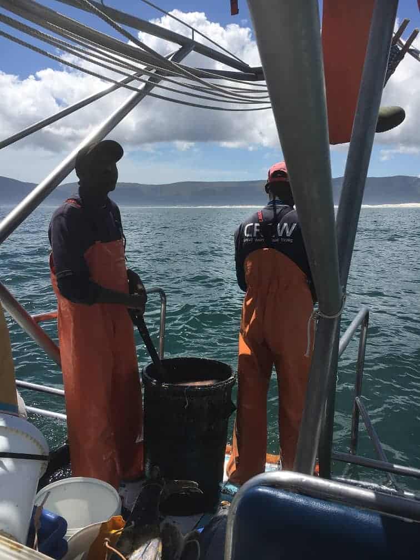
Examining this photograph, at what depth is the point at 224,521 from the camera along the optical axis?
2.15 m

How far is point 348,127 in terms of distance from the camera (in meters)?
1.79

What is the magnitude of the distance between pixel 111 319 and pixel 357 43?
193 cm

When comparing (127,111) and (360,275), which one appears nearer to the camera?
(127,111)

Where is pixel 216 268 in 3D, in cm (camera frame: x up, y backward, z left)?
(50, -1905, -28)

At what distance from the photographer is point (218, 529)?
6.82ft

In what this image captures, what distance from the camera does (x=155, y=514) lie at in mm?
2061

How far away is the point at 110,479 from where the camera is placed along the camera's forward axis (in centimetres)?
263

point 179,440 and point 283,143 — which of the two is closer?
point 283,143

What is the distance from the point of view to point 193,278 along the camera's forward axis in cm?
1631

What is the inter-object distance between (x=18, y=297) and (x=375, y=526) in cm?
1234

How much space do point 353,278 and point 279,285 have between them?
15.4 m

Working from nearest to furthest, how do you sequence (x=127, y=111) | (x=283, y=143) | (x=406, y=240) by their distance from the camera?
(x=283, y=143)
(x=127, y=111)
(x=406, y=240)

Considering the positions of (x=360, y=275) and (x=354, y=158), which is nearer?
(x=354, y=158)

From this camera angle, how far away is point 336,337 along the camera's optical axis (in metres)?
1.59

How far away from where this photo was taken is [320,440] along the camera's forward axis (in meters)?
2.24

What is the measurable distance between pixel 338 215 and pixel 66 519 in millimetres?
2060

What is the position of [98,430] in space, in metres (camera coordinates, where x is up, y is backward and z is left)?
(-0.88, -2.55, 0.65)

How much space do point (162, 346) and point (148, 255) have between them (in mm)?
20900

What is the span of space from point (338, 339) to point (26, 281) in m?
14.7

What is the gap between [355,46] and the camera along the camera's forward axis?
1.83 m

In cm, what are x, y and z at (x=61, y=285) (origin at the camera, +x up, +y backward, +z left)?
(-3, -242, 82)

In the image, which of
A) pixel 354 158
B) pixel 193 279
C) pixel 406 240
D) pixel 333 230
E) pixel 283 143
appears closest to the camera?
pixel 283 143
